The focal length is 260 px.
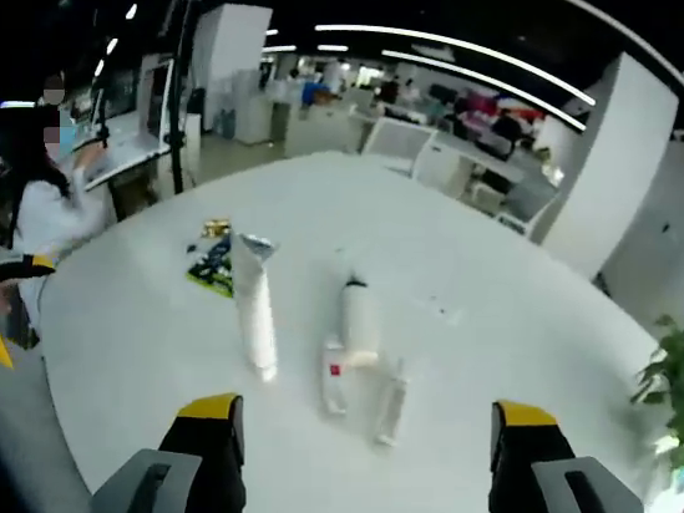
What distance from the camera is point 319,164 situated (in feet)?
3.017

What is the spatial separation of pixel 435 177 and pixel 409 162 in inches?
17.76

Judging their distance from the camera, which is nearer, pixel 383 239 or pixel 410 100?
pixel 383 239

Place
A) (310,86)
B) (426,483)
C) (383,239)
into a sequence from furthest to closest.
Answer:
(310,86) → (383,239) → (426,483)

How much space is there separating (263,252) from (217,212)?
0.683ft

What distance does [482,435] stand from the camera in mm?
251

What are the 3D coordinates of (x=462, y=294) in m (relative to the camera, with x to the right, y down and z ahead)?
(0.235, 0.072, 0.473)

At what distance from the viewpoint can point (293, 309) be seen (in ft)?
1.265

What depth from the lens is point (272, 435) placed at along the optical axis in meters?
0.234

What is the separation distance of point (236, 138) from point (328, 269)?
3.971 m

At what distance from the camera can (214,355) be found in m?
0.300

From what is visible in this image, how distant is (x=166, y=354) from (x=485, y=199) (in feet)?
7.159

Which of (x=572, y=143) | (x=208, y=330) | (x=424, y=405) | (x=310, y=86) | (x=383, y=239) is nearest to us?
(x=424, y=405)

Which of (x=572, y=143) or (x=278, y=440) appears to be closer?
(x=278, y=440)

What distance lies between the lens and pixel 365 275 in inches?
18.54

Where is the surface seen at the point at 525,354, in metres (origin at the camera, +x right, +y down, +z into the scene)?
(0.329, 0.172, 0.369)

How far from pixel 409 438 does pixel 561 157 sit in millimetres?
6070

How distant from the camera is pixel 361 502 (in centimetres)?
18.3

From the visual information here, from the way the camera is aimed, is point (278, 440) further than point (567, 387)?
No

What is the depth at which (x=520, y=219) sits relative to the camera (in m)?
1.549

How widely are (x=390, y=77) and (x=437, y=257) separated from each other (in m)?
5.067

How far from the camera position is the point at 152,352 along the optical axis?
0.277 m

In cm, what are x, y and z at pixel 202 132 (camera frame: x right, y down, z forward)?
(-245.4, -218.9, 377.4)
